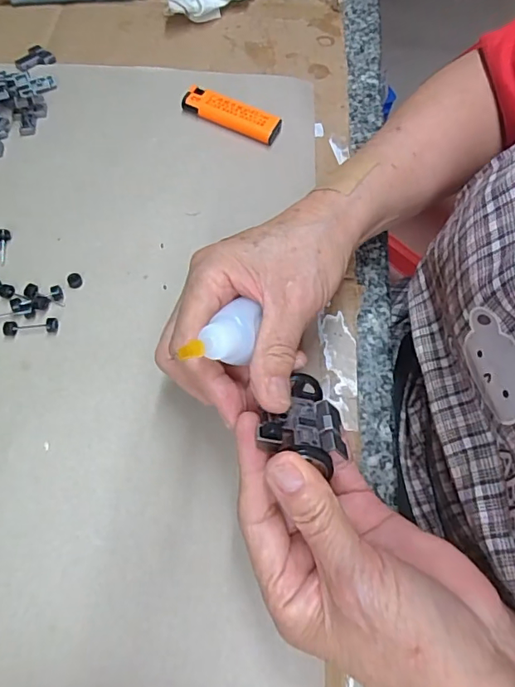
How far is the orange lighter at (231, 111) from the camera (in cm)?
39.6
